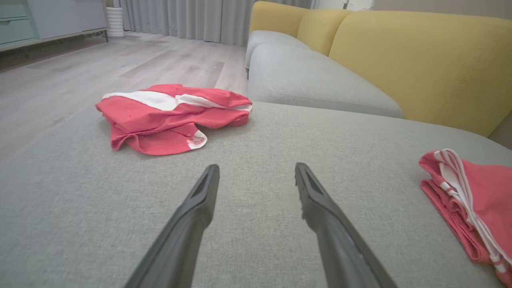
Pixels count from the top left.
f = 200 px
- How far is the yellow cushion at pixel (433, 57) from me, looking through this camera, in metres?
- 0.678 m
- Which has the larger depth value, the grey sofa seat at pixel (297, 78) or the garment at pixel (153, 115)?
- the grey sofa seat
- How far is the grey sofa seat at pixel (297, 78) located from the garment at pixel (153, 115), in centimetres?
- 60.5 cm
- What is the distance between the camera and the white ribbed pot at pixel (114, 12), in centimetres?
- 247.5 cm
